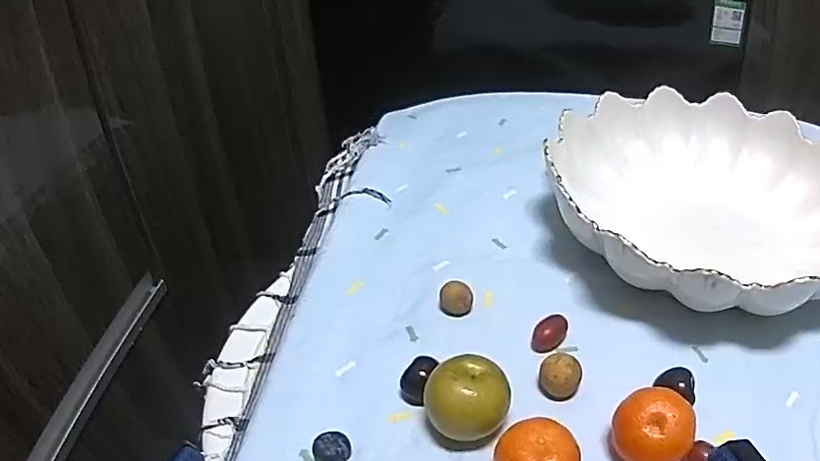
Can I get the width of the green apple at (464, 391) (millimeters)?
45 mm, roughly.

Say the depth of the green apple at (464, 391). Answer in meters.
I'd say 0.314 m.

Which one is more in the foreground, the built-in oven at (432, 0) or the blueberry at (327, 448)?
The blueberry, I think.

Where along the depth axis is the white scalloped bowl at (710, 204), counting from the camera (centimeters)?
50.0 cm from the camera.

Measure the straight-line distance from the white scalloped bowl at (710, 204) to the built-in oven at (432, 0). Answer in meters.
approx 0.443 m

